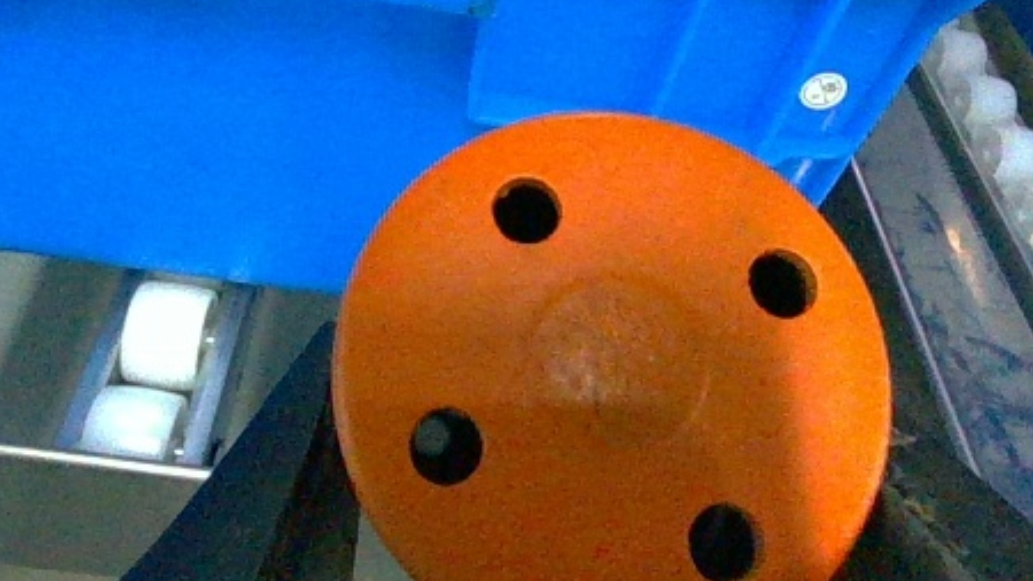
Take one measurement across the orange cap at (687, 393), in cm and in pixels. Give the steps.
True size ≈ 4.4 cm
Edge pixels: (331, 393), (891, 393)
Apparent size = 891 - 331 = 560 px
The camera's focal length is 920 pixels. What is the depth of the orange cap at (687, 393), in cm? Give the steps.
Distance = focal length · true size / apparent size = 920 · 4.4 / 560 = 7.2 cm
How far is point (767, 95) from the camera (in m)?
0.190
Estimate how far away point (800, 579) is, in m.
0.069
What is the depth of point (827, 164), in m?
0.207
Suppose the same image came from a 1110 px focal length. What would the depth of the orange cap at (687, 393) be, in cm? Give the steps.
Distance = focal length · true size / apparent size = 1110 · 4.4 / 560 = 8.7 cm
